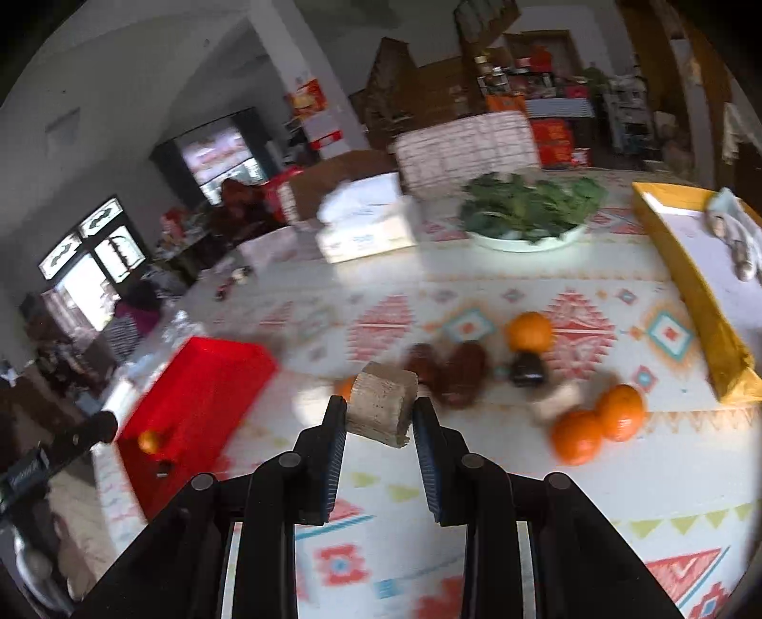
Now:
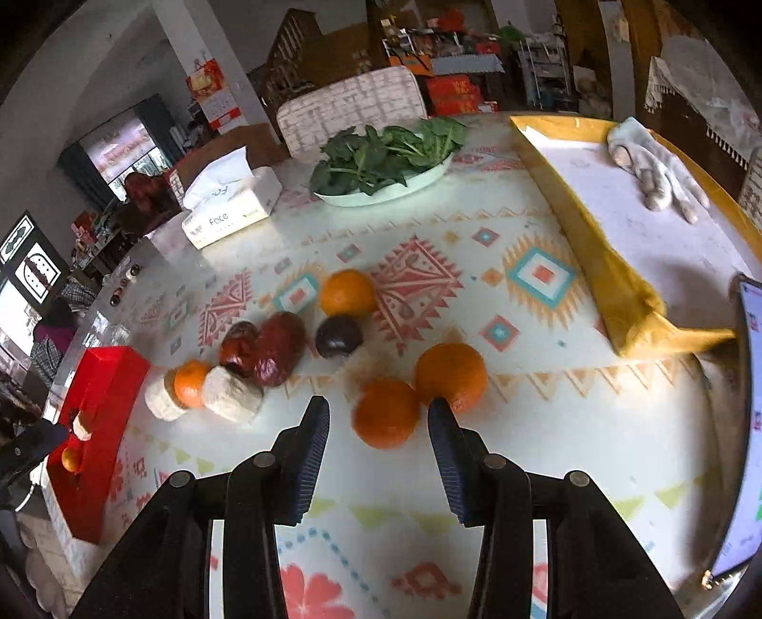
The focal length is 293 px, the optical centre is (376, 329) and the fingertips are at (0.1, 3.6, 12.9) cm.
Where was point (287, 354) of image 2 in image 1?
[482, 380]
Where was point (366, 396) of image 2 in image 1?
[562, 422]
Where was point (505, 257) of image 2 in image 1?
[643, 317]
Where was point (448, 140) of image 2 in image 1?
[589, 201]
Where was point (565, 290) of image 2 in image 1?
[686, 348]
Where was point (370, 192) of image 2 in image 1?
[532, 241]
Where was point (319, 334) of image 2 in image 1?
[517, 366]
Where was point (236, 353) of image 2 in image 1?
[425, 373]
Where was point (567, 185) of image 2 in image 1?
[688, 255]
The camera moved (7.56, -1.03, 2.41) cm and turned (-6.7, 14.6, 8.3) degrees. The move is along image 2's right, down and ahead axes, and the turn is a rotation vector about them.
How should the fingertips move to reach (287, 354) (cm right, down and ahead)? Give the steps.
Same point in image 1: (482, 380)
Lens distortion: too large to triangulate
Depth by eye: about 16.7 cm
Right of the camera = (x - centre x) * depth / focal length = (287 - 376) * 16.7 / 293 = -5.1 cm
Down from the camera = (y - centre y) * depth / focal length = (354 - 329) * 16.7 / 293 = 1.4 cm
Offset = (right, down, depth) - fingertips = (-5.1, 1.4, 16.7) - (0.1, 3.6, 12.9) = (-5.2, -2.2, 3.8) cm
Would closing now pinch that exact spot? no
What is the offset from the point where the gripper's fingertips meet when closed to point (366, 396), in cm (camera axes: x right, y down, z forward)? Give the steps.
Same point in image 1: (562, 422)
Lens distortion: too large to triangulate
Depth by eye: about 12.8 cm
Right of the camera = (x - centre x) * depth / focal length = (366 - 376) * 12.8 / 293 = -0.4 cm
Down from the camera = (y - centre y) * depth / focal length = (396 - 329) * 12.8 / 293 = 2.9 cm
Offset = (right, down, depth) - fingertips = (-0.4, 2.9, 12.8) - (0.1, 3.6, 12.9) = (-0.5, -0.7, -0.1) cm
Would closing now pinch that exact spot? yes
